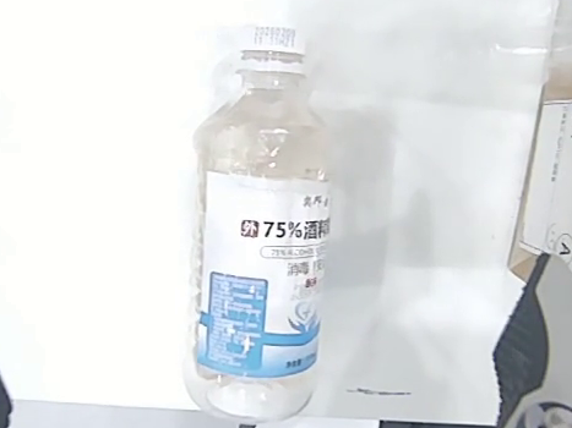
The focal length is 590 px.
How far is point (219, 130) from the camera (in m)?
0.26
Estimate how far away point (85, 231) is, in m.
0.32
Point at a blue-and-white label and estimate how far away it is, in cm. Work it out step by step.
Location: (263, 232)
Edge pixels: (257, 376), (269, 180)
Size in pixels = √((269 − 257)² + (376 − 180)²) = 196 px
Actual size ≈ 8.7 cm
Depth = focal length × actual size / size in pixels = 590 × 8.7 / 196 = 26.2 cm
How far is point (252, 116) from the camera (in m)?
0.25
